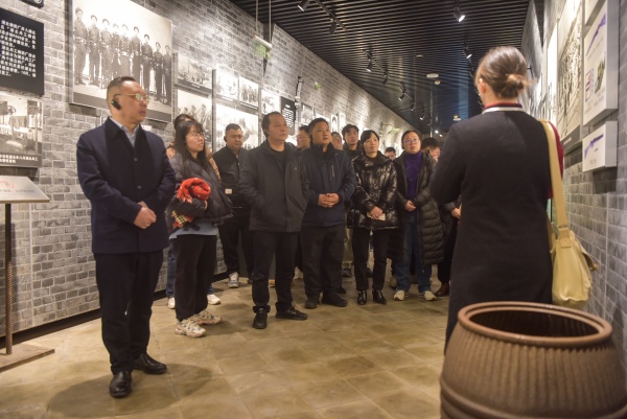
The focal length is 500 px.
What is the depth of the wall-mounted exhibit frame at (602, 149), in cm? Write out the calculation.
Endpoints: (606, 121), (606, 167)
True span ≈ 19.7 cm
Apparent span = 167 - 121 = 46 px
Distance = focal length × true span / apparent span = 500 × 19.7 / 46 = 214.1 cm
